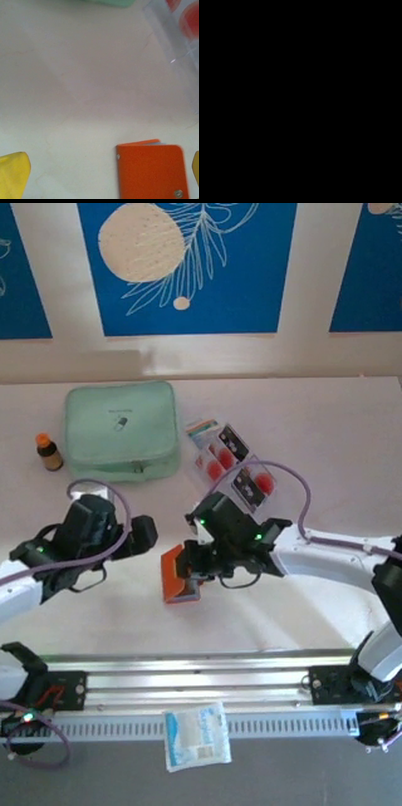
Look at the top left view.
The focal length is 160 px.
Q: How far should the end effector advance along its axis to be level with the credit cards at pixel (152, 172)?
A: 2.4 in
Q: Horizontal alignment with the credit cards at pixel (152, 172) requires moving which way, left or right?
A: right
